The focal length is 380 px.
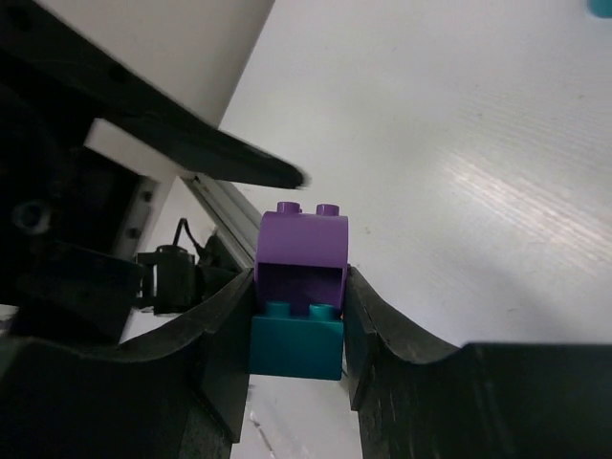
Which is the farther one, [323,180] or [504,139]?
[323,180]

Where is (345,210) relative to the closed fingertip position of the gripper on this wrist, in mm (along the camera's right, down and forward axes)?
(43, -38, 294)

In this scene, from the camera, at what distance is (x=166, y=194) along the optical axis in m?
0.75

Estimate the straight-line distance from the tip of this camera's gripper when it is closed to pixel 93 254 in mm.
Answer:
93

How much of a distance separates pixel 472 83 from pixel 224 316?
1.168 feet

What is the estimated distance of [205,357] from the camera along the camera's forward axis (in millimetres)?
76

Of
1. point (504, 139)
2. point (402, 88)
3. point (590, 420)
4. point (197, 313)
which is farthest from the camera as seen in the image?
point (402, 88)

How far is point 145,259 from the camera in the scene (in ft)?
1.46

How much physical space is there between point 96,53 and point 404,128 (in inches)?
12.81

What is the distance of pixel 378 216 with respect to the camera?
411mm

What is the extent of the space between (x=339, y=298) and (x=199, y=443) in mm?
69

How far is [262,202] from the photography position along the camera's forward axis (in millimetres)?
555

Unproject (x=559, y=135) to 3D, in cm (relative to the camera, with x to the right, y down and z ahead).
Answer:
(19.9, -7.4, 30.1)

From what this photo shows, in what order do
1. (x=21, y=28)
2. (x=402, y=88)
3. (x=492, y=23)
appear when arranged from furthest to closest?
(x=402, y=88) > (x=492, y=23) > (x=21, y=28)

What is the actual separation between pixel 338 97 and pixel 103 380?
1.563ft

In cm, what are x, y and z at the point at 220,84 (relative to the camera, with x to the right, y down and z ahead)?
(-17.4, -26.3, 69.0)

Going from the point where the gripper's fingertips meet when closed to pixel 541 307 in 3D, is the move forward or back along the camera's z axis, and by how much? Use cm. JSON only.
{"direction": "forward", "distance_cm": 14.2}

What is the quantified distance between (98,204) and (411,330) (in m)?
0.15

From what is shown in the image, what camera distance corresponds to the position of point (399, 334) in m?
0.08

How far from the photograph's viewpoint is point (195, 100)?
681 mm

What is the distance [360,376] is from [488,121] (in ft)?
1.07

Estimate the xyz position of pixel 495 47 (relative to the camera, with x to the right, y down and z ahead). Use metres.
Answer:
(0.170, -0.168, 0.348)

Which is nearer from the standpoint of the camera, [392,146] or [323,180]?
[392,146]

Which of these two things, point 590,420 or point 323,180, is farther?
point 323,180

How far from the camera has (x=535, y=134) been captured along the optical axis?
0.31 meters

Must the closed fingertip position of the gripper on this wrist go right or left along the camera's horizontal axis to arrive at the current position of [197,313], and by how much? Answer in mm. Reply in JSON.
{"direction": "left", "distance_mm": 24}

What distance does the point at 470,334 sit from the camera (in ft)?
1.06
